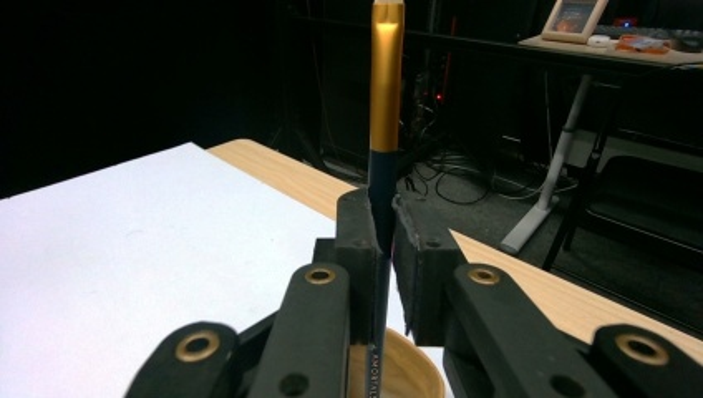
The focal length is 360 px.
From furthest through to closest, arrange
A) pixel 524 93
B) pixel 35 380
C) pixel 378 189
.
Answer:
1. pixel 524 93
2. pixel 35 380
3. pixel 378 189

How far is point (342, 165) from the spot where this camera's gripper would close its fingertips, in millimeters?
1628

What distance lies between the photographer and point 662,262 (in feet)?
4.344

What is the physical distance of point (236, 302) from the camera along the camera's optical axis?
0.320 metres

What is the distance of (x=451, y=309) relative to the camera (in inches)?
2.79

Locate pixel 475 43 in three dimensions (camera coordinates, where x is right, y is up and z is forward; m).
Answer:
(0.311, 0.387, 0.899)

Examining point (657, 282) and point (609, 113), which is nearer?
point (609, 113)

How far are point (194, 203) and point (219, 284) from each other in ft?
0.519

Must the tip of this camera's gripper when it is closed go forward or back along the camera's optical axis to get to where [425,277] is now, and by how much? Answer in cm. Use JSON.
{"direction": "back", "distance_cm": 4.0}

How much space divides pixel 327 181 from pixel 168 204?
217 millimetres

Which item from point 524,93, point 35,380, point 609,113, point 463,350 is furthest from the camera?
point 524,93

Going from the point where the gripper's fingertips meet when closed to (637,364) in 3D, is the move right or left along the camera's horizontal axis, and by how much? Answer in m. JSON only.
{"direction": "right", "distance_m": 0.033}

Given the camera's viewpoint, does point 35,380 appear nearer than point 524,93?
Yes

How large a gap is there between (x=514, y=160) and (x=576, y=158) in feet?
1.681

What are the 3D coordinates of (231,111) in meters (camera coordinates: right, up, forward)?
(-0.415, 0.300, 1.250)

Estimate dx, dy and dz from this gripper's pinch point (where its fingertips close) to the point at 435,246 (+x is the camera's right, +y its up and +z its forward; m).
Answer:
(0.008, -0.003, -0.039)

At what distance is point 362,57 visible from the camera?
1.431 metres

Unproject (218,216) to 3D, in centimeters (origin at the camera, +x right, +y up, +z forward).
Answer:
(-15.9, -2.2, 43.0)

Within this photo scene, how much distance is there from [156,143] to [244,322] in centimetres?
93.6

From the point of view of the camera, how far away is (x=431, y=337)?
7.7 centimetres

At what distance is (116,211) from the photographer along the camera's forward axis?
43.7 cm

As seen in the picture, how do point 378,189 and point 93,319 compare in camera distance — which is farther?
point 93,319

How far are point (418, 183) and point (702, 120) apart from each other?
1154mm

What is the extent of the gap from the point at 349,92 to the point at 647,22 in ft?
3.826

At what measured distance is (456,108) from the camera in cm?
194.4

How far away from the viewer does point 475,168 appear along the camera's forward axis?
1923 millimetres

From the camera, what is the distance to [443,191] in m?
1.729
